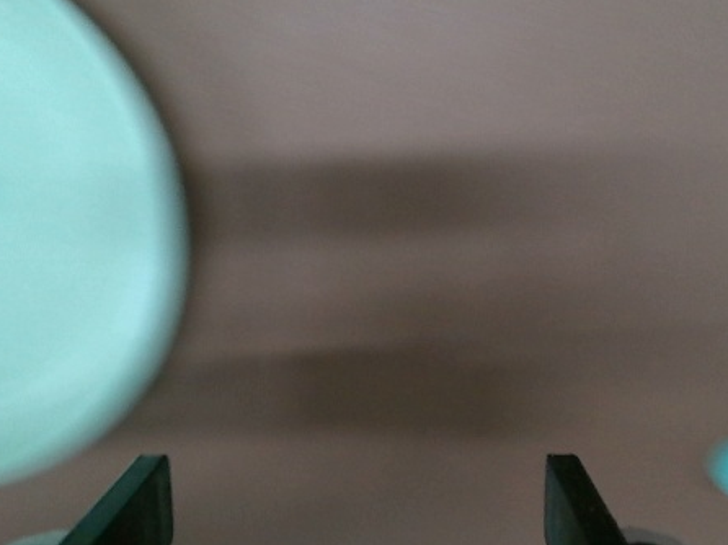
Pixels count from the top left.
up or down, end-effector frame, gripper line to the green plate located at (30, 250), how far
[inches] No need to be exact.
2 inches up.

how far is the green plate located at (30, 250) off the gripper centerline, left or right in inches? No need to be exact.
5 inches to the left.

Would the hand remain short of the green plate located at (30, 250) following a 2 inches forward move along its axis?
Yes.

